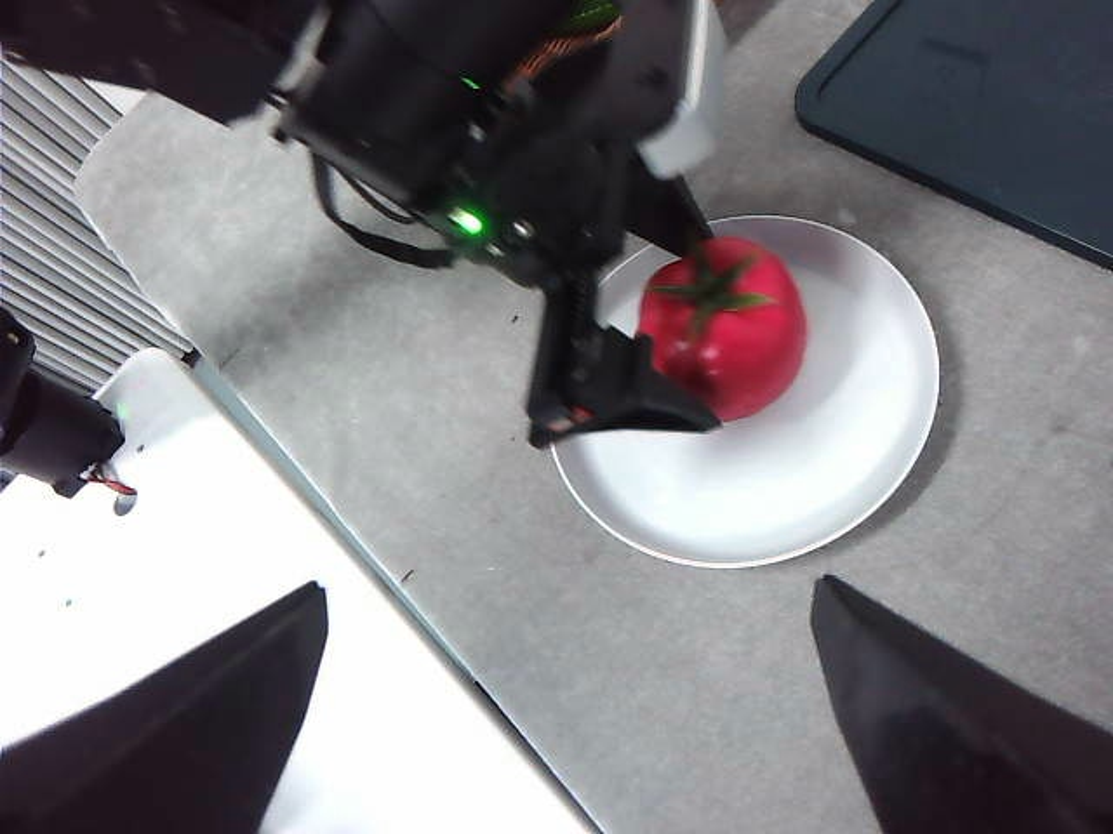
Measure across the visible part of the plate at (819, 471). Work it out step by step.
True size ≈ 17.7 cm
Edge pixels: (662, 557), (878, 254)
Apparent size = √((878 − 662)² + (557 − 254)²) = 372 px
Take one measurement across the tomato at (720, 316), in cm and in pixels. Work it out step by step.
True size ≈ 7.6 cm
Edge pixels: (679, 261), (779, 394)
Apparent size = √((779 − 679)² + (394 − 261)²) = 166 px
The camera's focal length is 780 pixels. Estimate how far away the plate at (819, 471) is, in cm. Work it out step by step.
Distance from the camera = focal length × true size ÷ apparent size = 780 × 17.7 ÷ 372 = 37.1 cm
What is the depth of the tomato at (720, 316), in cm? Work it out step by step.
Distance from the camera = focal length × true size ÷ apparent size = 780 × 7.6 ÷ 166 = 35.7 cm
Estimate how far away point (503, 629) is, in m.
0.387
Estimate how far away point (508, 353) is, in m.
0.455
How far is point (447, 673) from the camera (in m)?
0.390
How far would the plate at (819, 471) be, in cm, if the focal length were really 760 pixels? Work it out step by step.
Distance from the camera = focal length × true size ÷ apparent size = 760 × 17.7 ÷ 372 = 36.2 cm
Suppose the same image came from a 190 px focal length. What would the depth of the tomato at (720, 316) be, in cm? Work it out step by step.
Distance from the camera = focal length × true size ÷ apparent size = 190 × 7.6 ÷ 166 = 8.7 cm
